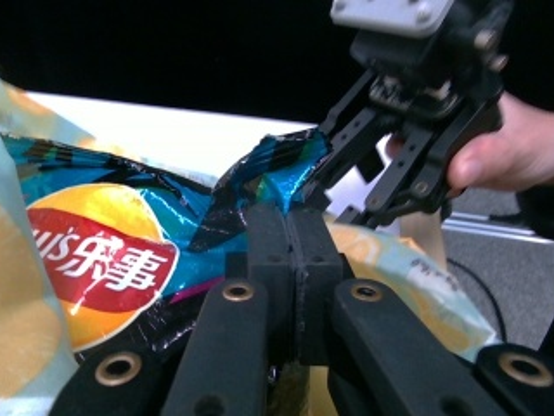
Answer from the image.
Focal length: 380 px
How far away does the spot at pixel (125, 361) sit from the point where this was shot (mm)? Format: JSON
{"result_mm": 59}
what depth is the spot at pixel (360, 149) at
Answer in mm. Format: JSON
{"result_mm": 232}
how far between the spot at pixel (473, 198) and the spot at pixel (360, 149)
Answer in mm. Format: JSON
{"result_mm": 1332}
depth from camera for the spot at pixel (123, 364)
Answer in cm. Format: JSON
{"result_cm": 5.8}
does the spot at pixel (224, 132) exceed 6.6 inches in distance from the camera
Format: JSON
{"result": true}
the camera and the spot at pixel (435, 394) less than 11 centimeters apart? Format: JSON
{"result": true}
